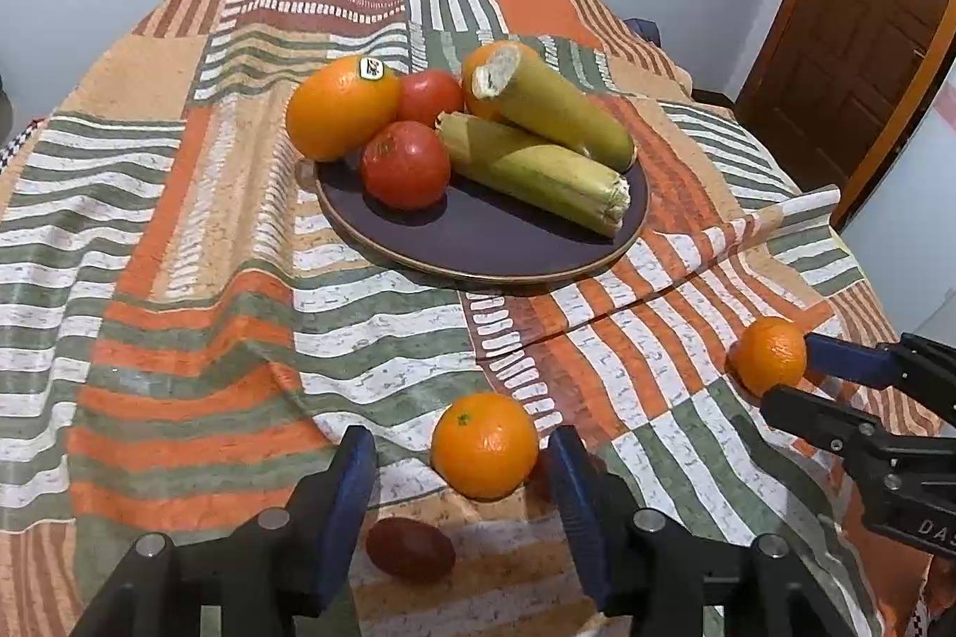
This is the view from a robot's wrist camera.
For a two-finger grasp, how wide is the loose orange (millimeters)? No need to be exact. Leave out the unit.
34
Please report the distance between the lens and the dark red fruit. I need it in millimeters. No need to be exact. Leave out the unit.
117
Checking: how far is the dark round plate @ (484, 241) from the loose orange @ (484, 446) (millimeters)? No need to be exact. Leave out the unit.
116
